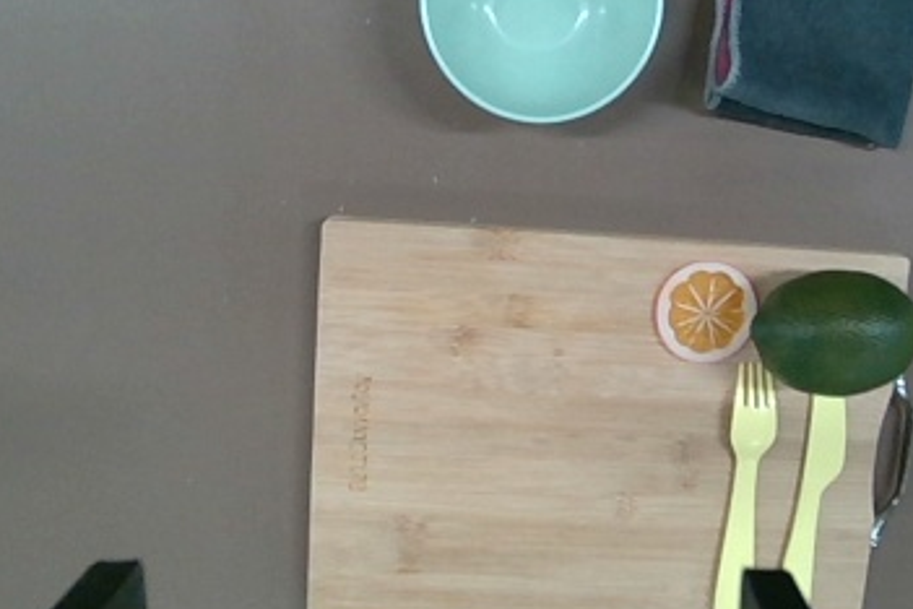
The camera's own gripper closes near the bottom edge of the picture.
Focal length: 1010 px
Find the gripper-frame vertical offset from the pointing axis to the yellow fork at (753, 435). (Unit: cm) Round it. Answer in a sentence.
The TCP, moving up or down in the gripper frame to center on the yellow fork at (753, 435), needs to go 11 cm down.

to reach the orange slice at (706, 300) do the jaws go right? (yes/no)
Yes.

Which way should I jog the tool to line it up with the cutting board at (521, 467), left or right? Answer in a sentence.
The cutting board at (521, 467) lies to the gripper's right.

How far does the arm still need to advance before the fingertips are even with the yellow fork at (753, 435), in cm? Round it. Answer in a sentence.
Ignoring sideways offset, the yellow fork at (753, 435) is ahead of the fingertips along the gripper's axis by 40 cm.

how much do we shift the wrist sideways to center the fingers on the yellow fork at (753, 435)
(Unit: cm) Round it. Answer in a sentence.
Laterally, the yellow fork at (753, 435) lies away from the gripper tips by 15 cm to the right.

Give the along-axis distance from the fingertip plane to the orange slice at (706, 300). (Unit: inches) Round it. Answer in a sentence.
To be level with the orange slice at (706, 300), the gripper must still advance 16 in.

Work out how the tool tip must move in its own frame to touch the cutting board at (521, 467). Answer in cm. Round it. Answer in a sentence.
The TCP reaches the cutting board at (521, 467) after a tool-frame translation of 2 cm to the right, 13 cm down and 40 cm forward.

